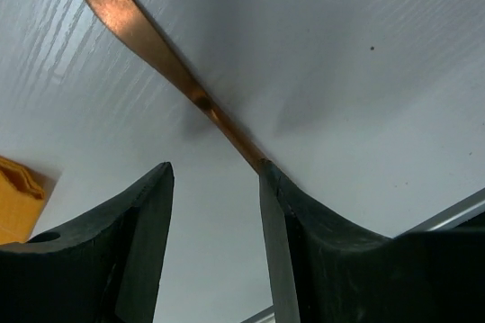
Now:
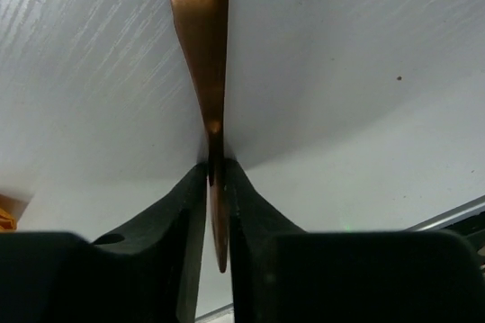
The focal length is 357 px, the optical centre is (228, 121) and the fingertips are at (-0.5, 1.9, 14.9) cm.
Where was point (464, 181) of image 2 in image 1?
[465, 170]
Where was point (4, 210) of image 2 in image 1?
[36, 184]
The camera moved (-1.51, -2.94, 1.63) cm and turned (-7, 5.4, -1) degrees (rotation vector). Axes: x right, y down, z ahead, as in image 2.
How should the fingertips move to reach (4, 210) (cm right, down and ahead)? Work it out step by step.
Match in image 1: (36, 184)
Lens distortion: small
Without the rotation = (36, 184) rotated by (7, -5.4, 1) degrees = (-8, 138)
Shift in y = 138 − 210 = -72 px
Pixels from centre = 138 − 121 = 17 px
Depth = (focal length × move down − pixels from centre × move ahead) / shift = (357 × (-2.94) − 17 × 1.63) / (-72) = (-1049.58 − 27.71) / (-72) = -1077.29 / (-72) = 15.0 cm
Right of the camera ≈ -9.6 cm
Down from the camera ≈ 3.8 cm
Offset = (right, down, depth) − fingertips = (-9.6, 3.8, 15.0) − (-0.5, 1.9, 14.9) = (-9.1, 1.9, 0.1) cm
Would the fingertips close on that exact spot? no
